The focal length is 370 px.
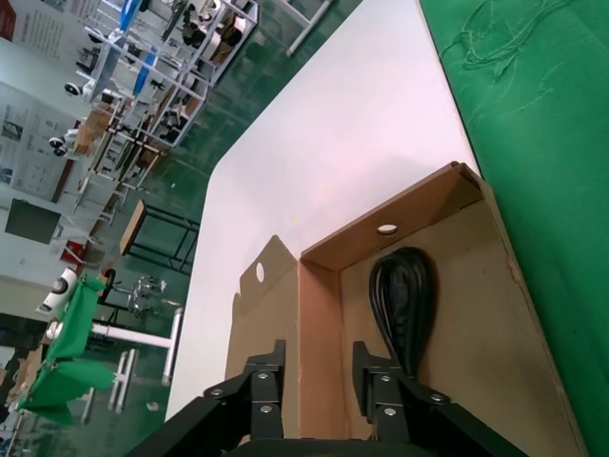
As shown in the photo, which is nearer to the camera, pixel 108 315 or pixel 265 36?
pixel 265 36

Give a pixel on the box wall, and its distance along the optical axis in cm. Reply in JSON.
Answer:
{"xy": [318, 305], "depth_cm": 36.2}

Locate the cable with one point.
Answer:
(403, 305)

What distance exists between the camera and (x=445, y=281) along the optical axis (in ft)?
0.96

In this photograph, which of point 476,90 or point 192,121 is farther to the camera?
point 192,121

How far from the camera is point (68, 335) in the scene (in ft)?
7.20

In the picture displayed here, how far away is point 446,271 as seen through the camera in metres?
0.29

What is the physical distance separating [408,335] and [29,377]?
3.13 metres

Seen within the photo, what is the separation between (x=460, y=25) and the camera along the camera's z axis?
0.40 metres

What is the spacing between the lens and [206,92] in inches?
195.44

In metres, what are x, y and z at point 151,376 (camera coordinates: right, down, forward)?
(-1.186, 1.190, 2.927)

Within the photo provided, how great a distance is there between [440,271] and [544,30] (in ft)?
0.74

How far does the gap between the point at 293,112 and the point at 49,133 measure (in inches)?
241.13

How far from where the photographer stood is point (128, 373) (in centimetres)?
333.6

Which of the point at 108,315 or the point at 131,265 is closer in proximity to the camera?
the point at 108,315

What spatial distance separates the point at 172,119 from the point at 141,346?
3154 mm

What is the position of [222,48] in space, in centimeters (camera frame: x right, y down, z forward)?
(-94.9, -212.1, 442.5)

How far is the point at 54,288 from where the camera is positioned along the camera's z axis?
2325 mm

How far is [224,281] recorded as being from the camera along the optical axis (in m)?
0.63
